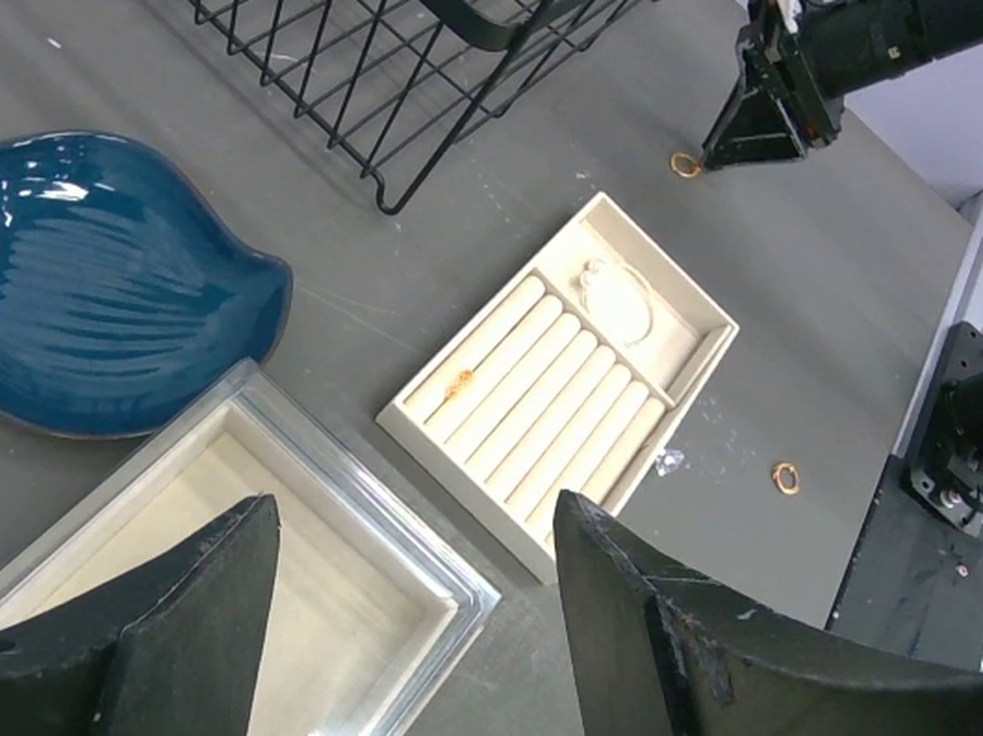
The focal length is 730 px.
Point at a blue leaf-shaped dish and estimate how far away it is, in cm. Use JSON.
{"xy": [58, 266], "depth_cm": 35.4}
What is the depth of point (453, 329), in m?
0.44
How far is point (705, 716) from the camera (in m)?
0.07
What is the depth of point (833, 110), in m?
0.47
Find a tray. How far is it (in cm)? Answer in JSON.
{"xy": [574, 377], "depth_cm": 44.0}
